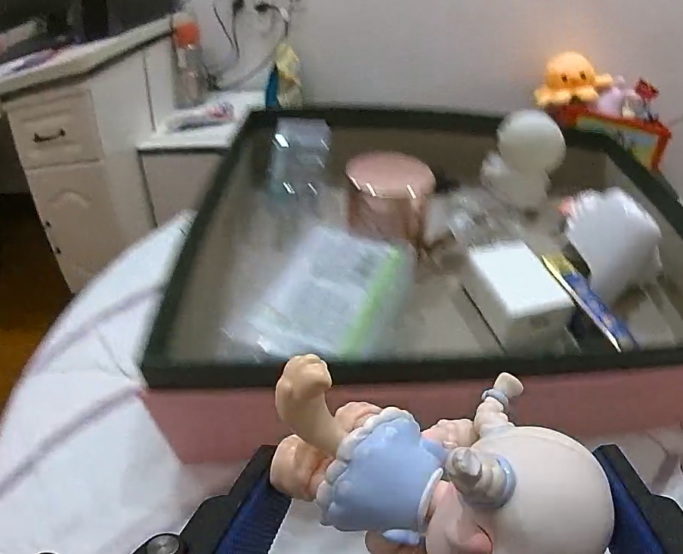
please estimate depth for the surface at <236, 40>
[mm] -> 1260 mm.
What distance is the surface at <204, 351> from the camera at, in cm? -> 20.1 cm.
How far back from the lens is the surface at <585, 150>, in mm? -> 323 mm.
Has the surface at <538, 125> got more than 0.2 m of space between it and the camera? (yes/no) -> Yes.
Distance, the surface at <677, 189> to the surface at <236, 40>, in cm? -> 152.2 cm.
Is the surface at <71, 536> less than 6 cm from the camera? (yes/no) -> No.
